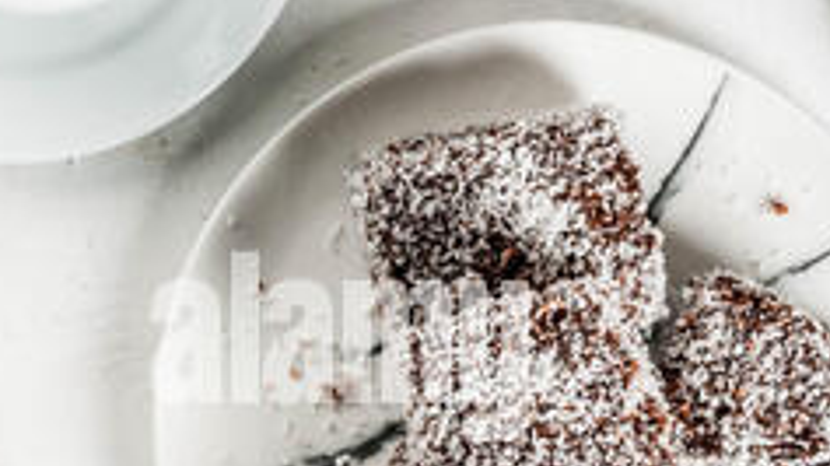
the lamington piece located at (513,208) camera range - 52 centimetres.
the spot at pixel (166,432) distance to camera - 55 centimetres.
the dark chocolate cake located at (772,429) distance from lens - 53 centimetres.
